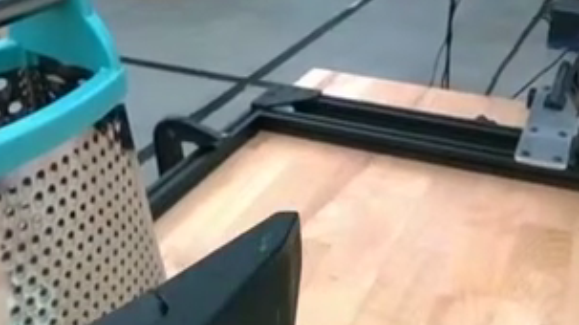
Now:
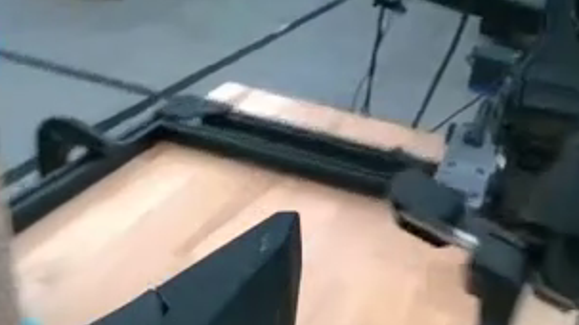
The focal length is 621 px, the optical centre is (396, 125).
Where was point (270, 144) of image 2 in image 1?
[360, 124]
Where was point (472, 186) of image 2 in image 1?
[556, 149]
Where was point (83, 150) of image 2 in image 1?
[196, 144]
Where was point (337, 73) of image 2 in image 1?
[414, 44]
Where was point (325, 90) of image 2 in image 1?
[405, 62]
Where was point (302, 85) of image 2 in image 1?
[381, 57]
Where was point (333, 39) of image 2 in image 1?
[406, 8]
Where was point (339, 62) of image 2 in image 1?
[414, 31]
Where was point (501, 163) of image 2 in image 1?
out of view
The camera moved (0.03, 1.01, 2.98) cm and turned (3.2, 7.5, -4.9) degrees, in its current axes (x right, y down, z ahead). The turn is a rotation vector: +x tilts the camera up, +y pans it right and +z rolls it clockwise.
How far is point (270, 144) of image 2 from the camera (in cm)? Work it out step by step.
In image 1: (360, 124)
Lens distortion: small
Corrected for the turn = (360, 124) rotated by (-3.2, -7.5, 4.9) degrees = (276, 152)
Shift in y = 152 − 144 = 8 px, too small to triangulate
Depth by eye ≈ 62.6 cm
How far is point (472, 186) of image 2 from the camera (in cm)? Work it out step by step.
In image 1: (556, 149)
Lens distortion: small
Corrected for the turn = (556, 149) rotated by (-3.2, -7.5, 4.9) degrees = (468, 193)
Shift in y = 193 − 186 = 7 px, too small to triangulate
Depth by eye ≈ 59.9 cm
